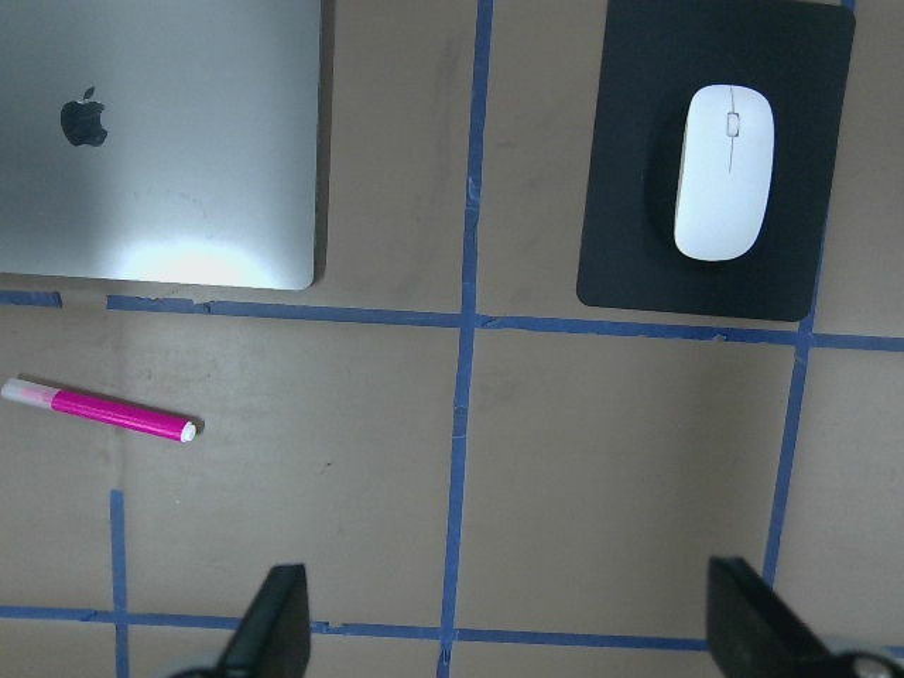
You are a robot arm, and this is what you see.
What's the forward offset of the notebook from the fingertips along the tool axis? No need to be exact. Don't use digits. Twenty-nine centimetres
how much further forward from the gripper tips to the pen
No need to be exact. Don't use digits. Thirty centimetres
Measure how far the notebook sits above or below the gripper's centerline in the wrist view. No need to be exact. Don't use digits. Sixteen centimetres up
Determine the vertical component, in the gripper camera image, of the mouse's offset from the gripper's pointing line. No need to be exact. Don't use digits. Thirteen centimetres up
